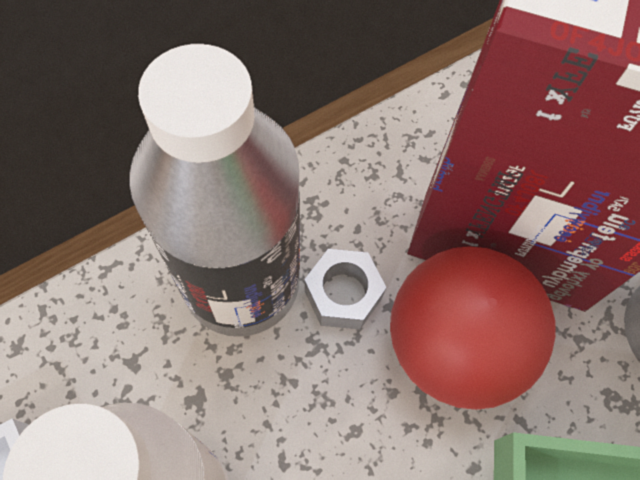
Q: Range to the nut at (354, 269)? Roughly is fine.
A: Approx. 0.31 metres.
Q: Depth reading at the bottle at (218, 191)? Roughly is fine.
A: Approx. 0.19 metres.
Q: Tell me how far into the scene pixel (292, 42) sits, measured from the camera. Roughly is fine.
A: Approx. 0.88 metres.
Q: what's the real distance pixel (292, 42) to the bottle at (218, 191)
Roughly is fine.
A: Approx. 0.73 metres.
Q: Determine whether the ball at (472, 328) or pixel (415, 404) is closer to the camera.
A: The ball at (472, 328).
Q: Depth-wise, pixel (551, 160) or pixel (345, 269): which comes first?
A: Pixel (551, 160).
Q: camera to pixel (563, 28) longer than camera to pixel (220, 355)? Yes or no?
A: No.
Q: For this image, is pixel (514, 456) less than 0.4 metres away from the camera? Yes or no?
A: Yes.
